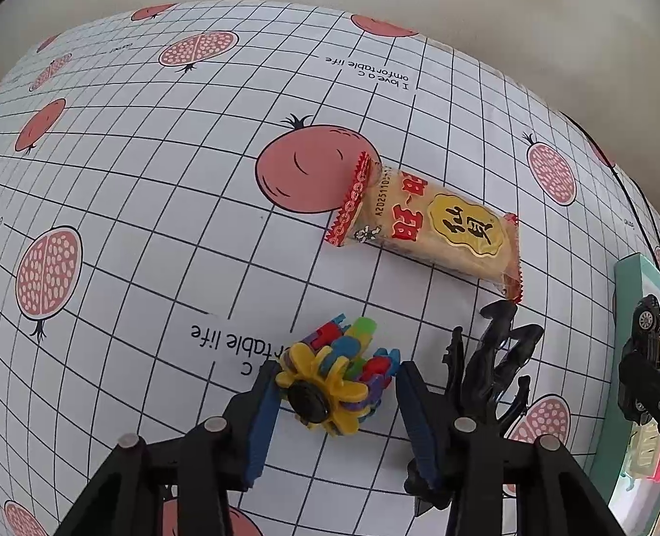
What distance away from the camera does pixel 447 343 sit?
0.139 meters

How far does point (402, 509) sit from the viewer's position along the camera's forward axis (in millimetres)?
110

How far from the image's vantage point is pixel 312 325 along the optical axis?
0.134 meters

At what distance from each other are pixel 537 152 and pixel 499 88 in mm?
81

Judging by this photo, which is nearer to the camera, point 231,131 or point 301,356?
point 301,356

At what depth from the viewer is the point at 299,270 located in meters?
0.142

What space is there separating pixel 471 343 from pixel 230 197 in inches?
5.87

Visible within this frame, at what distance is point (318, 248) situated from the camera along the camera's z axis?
0.479 feet

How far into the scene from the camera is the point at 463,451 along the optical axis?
0.207 feet

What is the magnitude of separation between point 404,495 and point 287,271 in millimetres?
128

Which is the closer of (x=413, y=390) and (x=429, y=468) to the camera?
(x=429, y=468)

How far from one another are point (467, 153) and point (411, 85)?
0.073 meters

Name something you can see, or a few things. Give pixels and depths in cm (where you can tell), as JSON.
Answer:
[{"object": "colourful block toy", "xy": [335, 386], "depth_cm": 9.5}, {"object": "snack packet", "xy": [427, 228], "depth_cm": 12.7}, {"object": "teal box", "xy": [626, 299]}]

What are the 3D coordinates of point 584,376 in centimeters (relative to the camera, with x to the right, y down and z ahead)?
(18.2, 7.2, 14.4)

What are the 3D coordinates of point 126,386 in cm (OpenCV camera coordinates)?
(-10.1, 5.6, 11.4)

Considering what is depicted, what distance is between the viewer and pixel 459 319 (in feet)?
0.473

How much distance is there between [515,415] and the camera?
0.112 meters

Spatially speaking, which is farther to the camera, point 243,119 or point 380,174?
point 243,119
